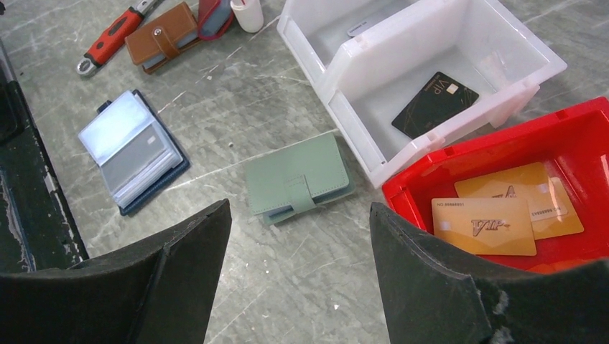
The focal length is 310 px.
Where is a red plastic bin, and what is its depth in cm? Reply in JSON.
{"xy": [561, 140], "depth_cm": 27.7}
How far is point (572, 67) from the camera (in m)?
0.33
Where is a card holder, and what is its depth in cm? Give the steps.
Location: (166, 37)
Opposite edges: (132, 59), (194, 19)
Size in pixels = sqrt((194 - 132)^2 + (59 - 19)^2) = 74 px
Physical size ≈ 10.4 cm
Distance from the camera = focal length * physical size / size in pixels = 310 * 10.4 / 74 = 43.6 cm
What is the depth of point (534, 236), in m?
0.28
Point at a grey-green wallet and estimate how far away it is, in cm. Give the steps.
Location: (299, 177)
Opposite edges: (248, 198), (344, 160)
Size in pixels = sqrt((344 - 248)^2 + (198 - 160)^2) = 103 px
Physical size ≈ 10.6 cm
Distance from the camera = focal length * physical size / size in pixels = 310 * 10.6 / 103 = 31.9 cm
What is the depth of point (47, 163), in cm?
44.7
